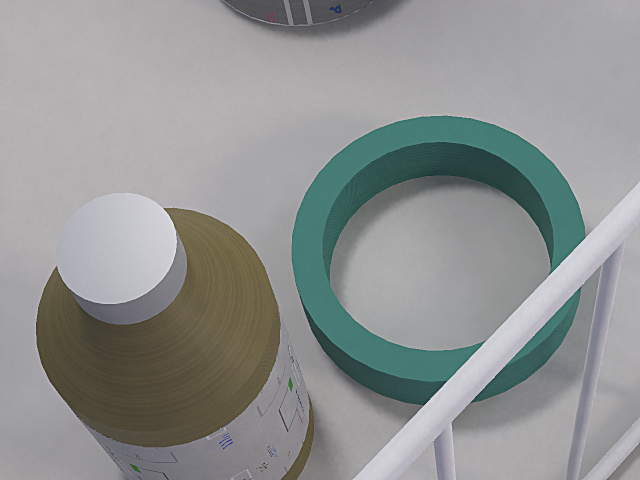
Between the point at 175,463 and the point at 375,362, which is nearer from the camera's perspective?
the point at 175,463

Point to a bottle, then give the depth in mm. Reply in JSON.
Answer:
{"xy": [173, 345], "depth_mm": 356}

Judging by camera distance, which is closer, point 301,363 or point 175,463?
point 175,463

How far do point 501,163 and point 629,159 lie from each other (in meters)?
0.051

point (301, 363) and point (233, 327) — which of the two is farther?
point (301, 363)

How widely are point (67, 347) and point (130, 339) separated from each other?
22 mm

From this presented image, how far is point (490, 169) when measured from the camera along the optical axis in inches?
19.13

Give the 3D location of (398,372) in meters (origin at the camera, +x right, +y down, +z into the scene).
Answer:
(0.025, 0.042, 0.445)

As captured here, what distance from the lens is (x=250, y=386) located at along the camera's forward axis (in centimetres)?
37.4

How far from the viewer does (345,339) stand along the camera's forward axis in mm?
452

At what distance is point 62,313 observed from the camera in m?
0.366

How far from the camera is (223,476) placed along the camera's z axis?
0.412m

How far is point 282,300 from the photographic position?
1.596 feet

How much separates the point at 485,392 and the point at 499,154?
81mm

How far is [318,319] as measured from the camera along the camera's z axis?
456 mm

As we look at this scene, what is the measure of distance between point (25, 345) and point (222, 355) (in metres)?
0.148

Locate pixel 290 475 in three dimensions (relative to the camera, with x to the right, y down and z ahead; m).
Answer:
(-0.009, 0.075, 0.449)

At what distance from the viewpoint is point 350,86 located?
0.521m
